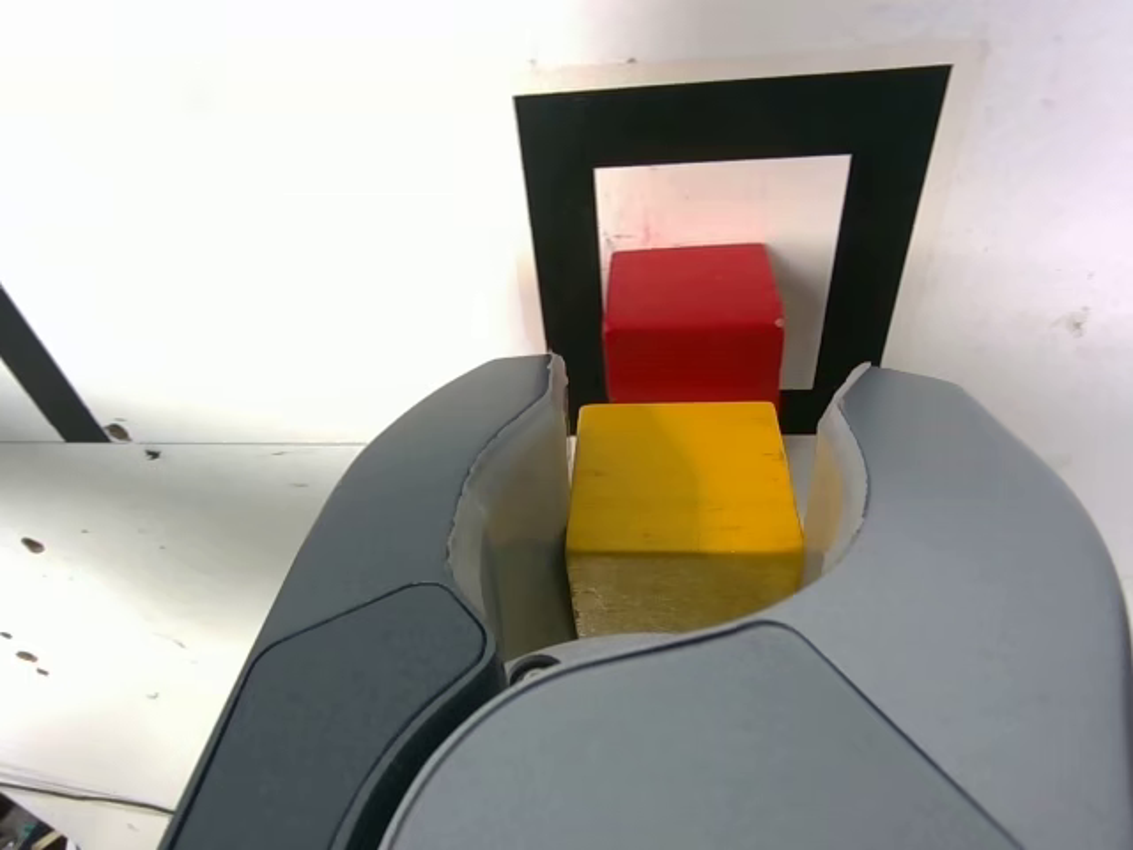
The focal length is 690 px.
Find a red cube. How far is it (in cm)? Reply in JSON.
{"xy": [693, 324], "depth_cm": 15.3}
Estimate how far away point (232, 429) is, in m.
0.244
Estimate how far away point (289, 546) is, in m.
0.285
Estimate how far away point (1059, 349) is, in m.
0.189
